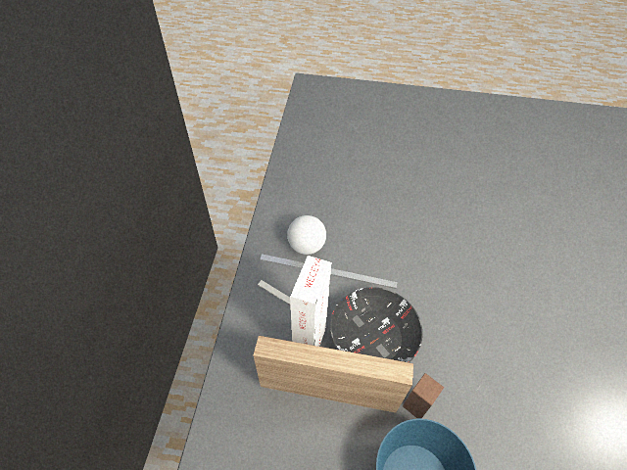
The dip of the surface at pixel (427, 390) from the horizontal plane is 0 deg.
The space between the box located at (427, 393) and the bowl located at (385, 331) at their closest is 1 inch.
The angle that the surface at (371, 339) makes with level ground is 0 deg.
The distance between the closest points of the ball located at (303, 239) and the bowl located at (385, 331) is 4 inches.
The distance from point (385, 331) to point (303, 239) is 8 inches.
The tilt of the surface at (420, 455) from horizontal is 0 deg.
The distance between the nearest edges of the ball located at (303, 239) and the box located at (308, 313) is 5 inches.
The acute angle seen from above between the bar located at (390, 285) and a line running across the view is 13 deg.
